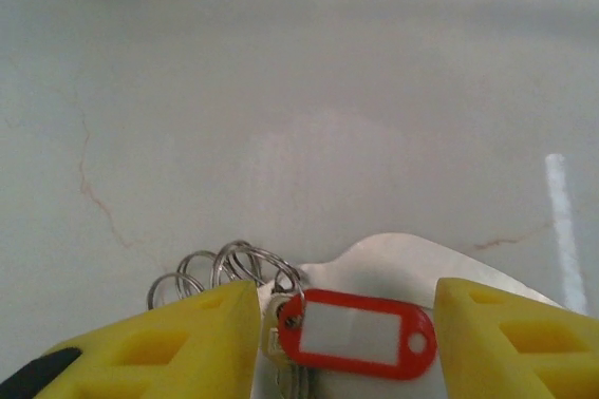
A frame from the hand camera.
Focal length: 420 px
**Question:** Determine whether the red plastic key tag at (349, 333) is within 3 inches of the end-effector fingertips.
**Answer:** Yes

